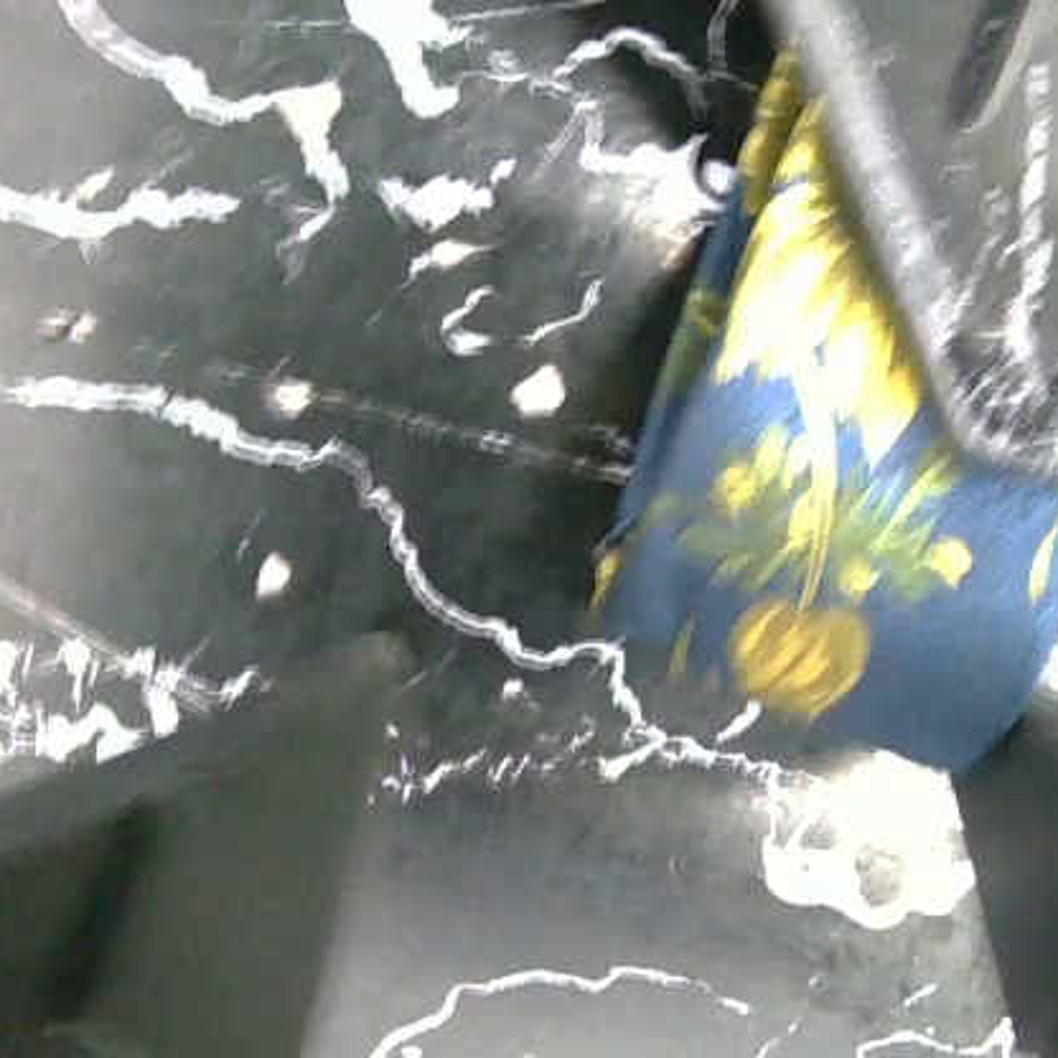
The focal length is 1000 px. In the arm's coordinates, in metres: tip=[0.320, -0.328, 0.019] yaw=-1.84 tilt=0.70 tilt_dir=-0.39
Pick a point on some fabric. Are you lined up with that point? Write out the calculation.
Fabric: at (822, 565)
Where the gripper would land if lowered straight down: (653, 652)
Offset right in the image ≈ 0.013 m
Offset up in the image ≈ 0.023 m
Image right, in the arm's axes = (cos(yaw), sin(yaw)) = (cos(-1.84), sin(-1.84)) = (-0.266, -0.964)
Image up, in the arm's axes = (-sin(yaw), cos(yaw)) = (0.964, -0.266)
Move = offset right · image right + offset up · image up = 0.013 · (-0.266, -0.964) + 0.023 · (0.964, -0.266) = (0.019, -0.019) m
New position = tip + move = (0.320, -0.328) + (0.019, -0.019) = (0.339, -0.347) m
Length of the move = √(0.019² + (-0.019)²) = 0.027 m
Lined up (within 0.02 m)? 0.027 ≥ 0.02, so no
